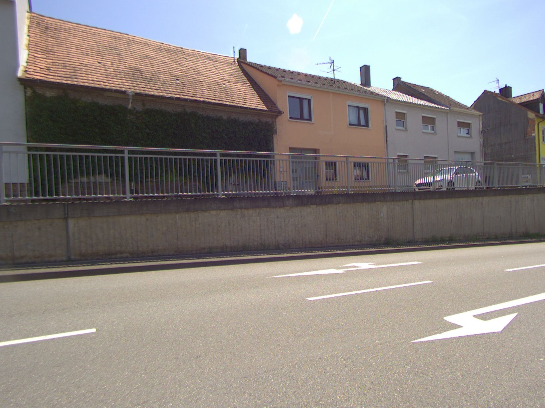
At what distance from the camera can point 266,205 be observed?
34.0 ft

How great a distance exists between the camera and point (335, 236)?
11.7 m

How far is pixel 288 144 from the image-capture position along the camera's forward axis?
19.2m

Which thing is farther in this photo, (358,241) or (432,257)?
(358,241)

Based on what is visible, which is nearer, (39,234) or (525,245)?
(39,234)

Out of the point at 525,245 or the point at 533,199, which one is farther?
the point at 533,199

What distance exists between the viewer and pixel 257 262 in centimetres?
847

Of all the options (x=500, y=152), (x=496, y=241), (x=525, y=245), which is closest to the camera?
(x=525, y=245)

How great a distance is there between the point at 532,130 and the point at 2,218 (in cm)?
4426

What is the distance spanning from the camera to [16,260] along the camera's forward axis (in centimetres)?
735

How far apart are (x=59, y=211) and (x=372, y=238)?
981 centimetres

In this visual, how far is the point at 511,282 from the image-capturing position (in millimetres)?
6568

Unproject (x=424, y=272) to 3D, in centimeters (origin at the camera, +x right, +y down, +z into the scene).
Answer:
(341, 149, 745)

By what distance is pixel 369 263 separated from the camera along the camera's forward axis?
8.58 meters

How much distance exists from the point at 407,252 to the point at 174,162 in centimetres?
1052

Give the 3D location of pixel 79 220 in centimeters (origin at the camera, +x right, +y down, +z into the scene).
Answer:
(-452, 38, 793)

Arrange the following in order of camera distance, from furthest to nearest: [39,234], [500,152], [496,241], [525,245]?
1. [500,152]
2. [496,241]
3. [525,245]
4. [39,234]

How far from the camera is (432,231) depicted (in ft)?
46.8

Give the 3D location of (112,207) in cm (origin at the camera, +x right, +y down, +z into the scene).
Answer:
(-386, 9, 817)

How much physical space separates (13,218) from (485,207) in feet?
60.2

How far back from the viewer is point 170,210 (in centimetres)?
895

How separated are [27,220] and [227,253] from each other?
456 cm

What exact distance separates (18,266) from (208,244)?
13.7 feet
